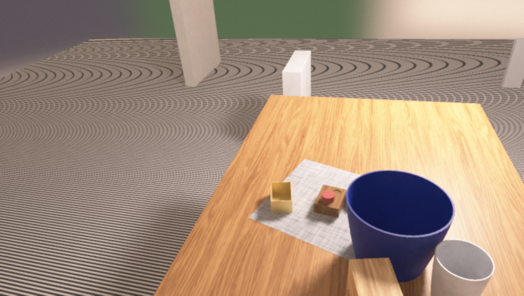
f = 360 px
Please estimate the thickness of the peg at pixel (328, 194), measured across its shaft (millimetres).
About 34 millimeters
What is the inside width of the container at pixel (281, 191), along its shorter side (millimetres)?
About 55 millimeters
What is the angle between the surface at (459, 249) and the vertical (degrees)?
About 3 deg
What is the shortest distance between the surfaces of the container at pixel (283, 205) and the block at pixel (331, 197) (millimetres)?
About 58 millimeters
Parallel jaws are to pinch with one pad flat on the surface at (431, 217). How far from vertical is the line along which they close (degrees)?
About 80 deg
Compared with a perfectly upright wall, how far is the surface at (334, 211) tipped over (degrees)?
About 1 deg
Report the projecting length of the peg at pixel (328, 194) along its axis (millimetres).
About 18 millimeters
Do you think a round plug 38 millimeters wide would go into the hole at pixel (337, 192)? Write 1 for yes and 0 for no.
0
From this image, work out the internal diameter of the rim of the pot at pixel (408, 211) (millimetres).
About 209 millimeters
